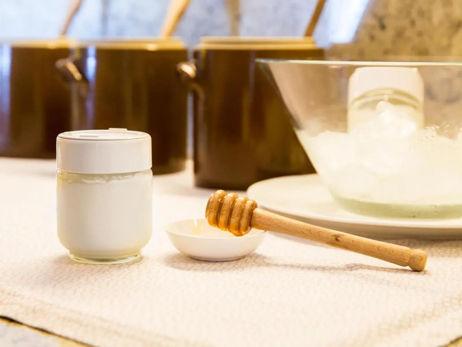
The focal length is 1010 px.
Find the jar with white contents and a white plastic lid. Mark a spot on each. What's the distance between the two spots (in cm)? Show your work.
Jar with white contents: pixel (104, 194), depth ≈ 69.6 cm
White plastic lid: pixel (103, 151), depth ≈ 68.5 cm
Offset across the image ≈ 2.9 cm
Depth offset = 69.6 - 68.5 = 1.1 cm
Straight-line distance = √(offset across the image² + depth offset²) = √(2.9² + 1.1²) = 3.1 cm
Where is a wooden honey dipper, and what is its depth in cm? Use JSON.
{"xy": [264, 219], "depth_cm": 73.7}
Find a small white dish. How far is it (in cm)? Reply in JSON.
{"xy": [211, 241], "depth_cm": 71.1}
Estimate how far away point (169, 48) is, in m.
1.100
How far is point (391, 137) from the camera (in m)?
0.799
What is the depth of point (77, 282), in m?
0.671
